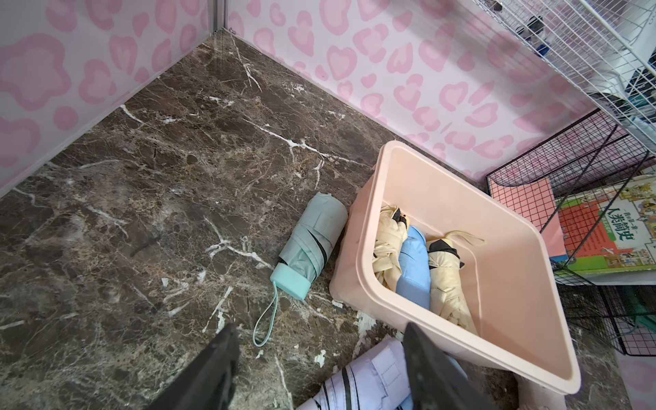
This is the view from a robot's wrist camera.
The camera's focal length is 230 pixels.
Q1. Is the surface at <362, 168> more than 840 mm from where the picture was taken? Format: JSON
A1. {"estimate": false}

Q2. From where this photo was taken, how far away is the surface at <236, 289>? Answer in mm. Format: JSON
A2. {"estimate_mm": 305}

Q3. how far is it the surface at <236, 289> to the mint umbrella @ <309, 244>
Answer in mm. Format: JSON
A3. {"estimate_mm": 111}

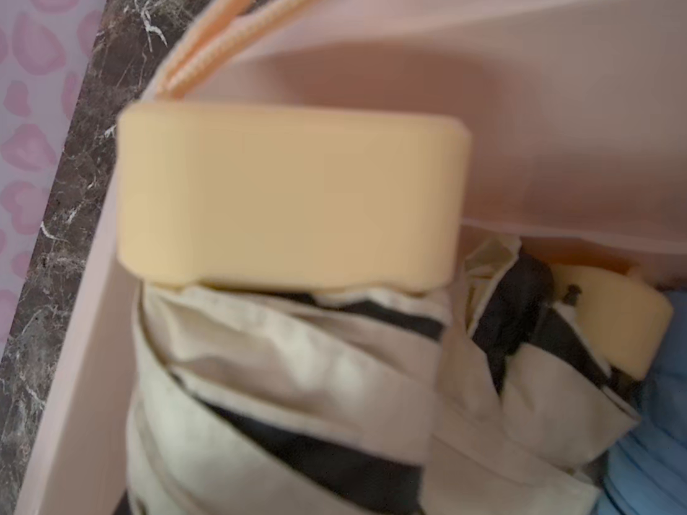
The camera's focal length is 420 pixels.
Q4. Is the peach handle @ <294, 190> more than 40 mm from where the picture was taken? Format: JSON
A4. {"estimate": true}

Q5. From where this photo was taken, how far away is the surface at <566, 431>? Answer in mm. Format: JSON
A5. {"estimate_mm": 135}

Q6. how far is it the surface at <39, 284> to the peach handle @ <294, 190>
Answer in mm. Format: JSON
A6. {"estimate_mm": 459}

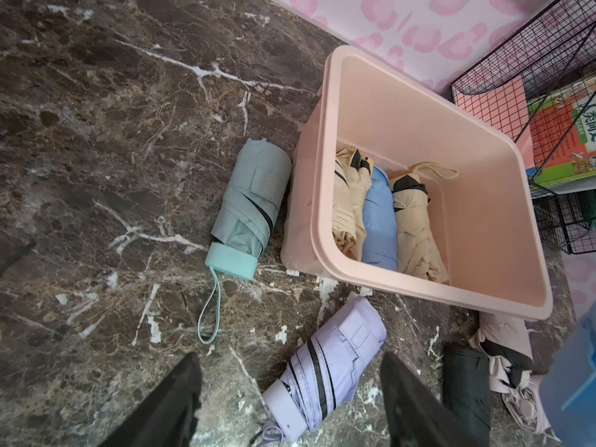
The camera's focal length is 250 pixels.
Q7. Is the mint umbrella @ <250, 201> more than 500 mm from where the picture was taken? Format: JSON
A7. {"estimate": false}

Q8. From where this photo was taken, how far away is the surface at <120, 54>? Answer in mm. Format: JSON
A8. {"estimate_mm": 299}

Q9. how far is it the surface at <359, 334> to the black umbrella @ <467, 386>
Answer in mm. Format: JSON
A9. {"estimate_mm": 194}

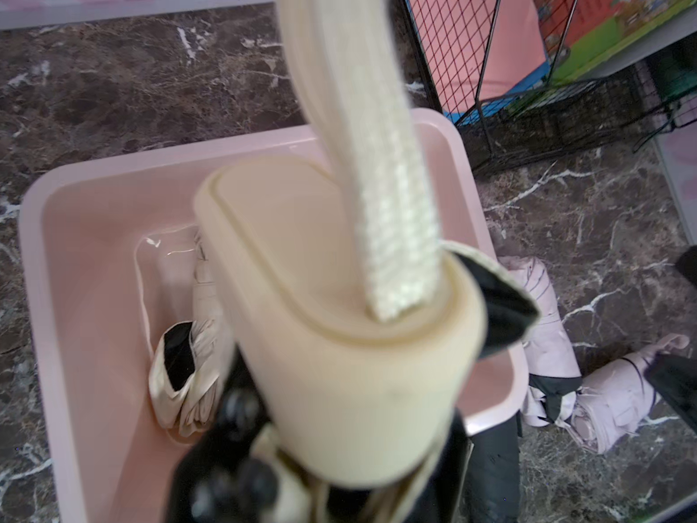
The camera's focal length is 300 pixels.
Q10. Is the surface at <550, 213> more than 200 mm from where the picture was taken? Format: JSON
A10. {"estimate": true}

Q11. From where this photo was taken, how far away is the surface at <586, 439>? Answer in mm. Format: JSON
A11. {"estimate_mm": 359}

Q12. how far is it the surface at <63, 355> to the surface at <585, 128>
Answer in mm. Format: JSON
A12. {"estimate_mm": 631}

